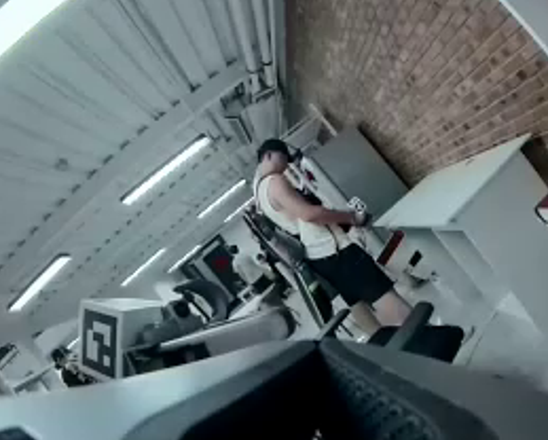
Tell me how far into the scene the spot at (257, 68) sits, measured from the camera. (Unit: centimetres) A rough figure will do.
About 291 centimetres.
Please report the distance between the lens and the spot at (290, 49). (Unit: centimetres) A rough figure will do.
About 287 centimetres.
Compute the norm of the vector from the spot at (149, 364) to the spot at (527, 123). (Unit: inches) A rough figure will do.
About 62 inches.
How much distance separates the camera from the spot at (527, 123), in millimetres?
About 1108 millimetres.
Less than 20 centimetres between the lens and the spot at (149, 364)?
No.
